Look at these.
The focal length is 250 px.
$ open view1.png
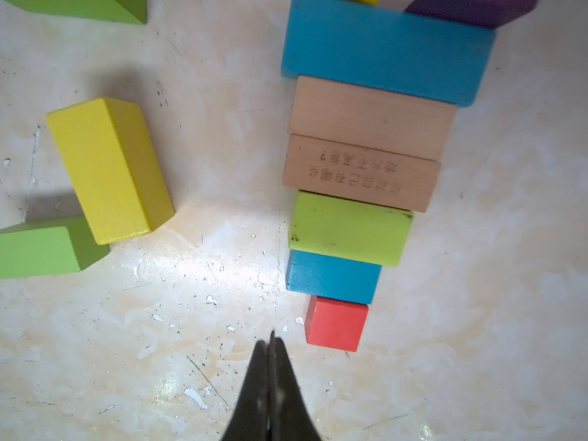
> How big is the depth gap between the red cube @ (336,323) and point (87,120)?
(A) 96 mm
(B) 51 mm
B
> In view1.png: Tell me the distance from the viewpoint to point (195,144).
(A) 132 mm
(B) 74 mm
A
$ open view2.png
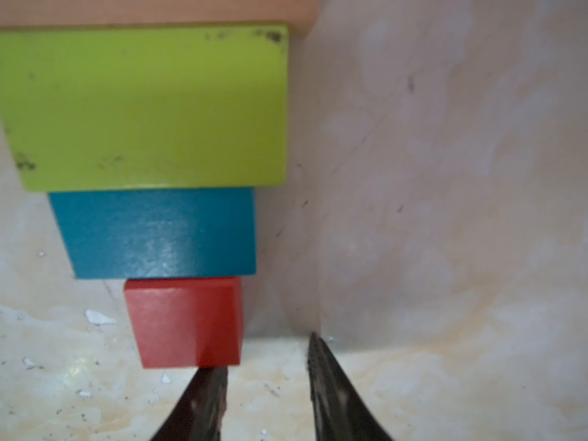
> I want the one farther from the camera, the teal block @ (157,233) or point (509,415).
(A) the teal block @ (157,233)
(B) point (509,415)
B
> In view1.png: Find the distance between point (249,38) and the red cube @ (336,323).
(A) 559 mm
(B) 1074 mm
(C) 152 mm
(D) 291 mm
C
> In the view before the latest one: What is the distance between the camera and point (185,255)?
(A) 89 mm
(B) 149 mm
B
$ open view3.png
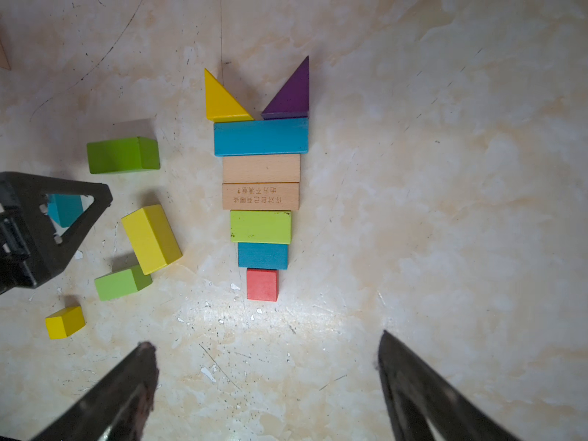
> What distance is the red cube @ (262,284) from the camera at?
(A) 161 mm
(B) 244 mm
B
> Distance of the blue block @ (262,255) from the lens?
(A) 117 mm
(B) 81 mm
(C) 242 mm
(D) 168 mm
C
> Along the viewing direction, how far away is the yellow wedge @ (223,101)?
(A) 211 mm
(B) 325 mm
A
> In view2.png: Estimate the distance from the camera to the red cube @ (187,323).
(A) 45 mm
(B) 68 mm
B
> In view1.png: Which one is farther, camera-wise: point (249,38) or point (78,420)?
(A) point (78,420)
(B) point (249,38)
A
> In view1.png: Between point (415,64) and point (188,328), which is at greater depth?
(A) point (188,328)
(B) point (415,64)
A
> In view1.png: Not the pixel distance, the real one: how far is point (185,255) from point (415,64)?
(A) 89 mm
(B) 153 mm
B
